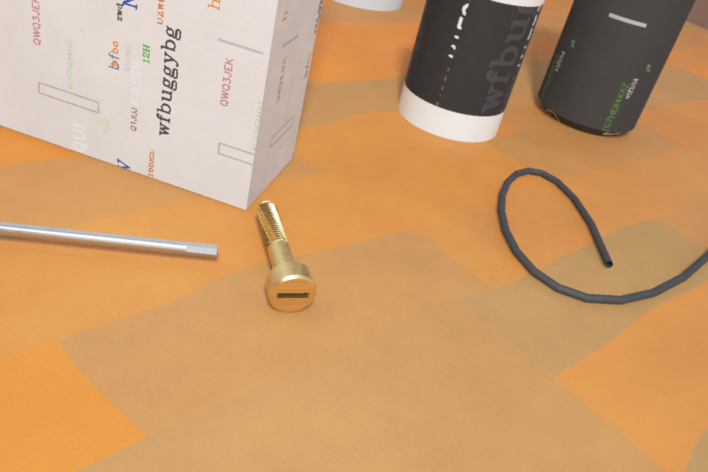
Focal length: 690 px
Question: Work out how far the spot at pixel (x=270, y=148) is from the bolt near (x=286, y=273).
Answer: 72 millimetres

Question: Please compute the straight-line distance between the spot at pixel (x=307, y=45) and the spot at pixel (x=689, y=306).
Answer: 183 millimetres

Question: what is distance of the bolt near (x=286, y=273) to the camera
Answer: 211 millimetres

Question: Which is more close to camera, the spot at pixel (x=324, y=108) or the spot at pixel (x=242, y=157)?
Answer: the spot at pixel (x=242, y=157)

Question: What's the 3D distance the spot at pixel (x=257, y=149) to the spot at pixel (x=242, y=157)?
Answer: 6 millimetres

Question: Need depth of the spot at pixel (x=689, y=306) from the camera.
Answer: 274 millimetres

Question: I want to know how far the spot at pixel (x=341, y=1) is from the camera.
Answer: 534 millimetres

Question: depth from camera for the spot at pixel (x=307, y=45)
Answer: 268 millimetres

